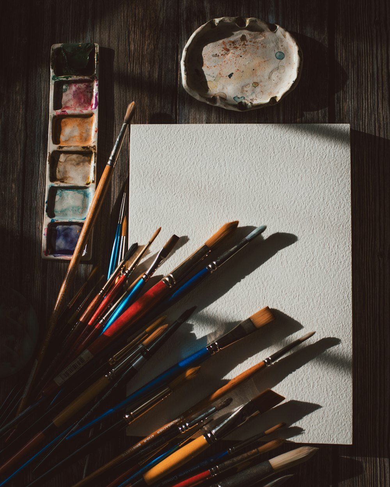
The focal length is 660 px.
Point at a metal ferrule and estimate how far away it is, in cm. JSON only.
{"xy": [186, 266], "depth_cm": 61.1}
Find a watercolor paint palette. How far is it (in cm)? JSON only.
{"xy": [71, 148], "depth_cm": 65.7}
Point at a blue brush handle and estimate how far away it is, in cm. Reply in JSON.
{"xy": [151, 387], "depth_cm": 60.4}
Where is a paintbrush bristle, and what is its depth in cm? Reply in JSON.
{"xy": [292, 457], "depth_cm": 58.5}
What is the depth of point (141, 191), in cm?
63.9
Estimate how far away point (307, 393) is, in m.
0.61
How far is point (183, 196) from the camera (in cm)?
63.7
